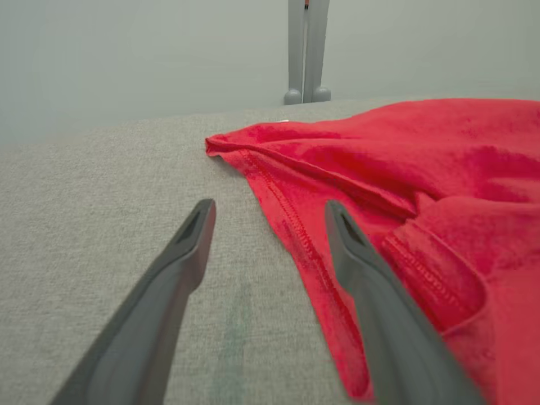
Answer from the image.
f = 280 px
The photo places the garment at column 464, row 169 at a depth of 0.169 metres.
The point at column 266, row 322 lies at roughly 0.134 metres from the camera.
Looking through the camera, the bare table at column 43, row 225 is about 0.185 metres away.
The camera sees the point at column 446, row 161 at a depth of 0.172 metres.
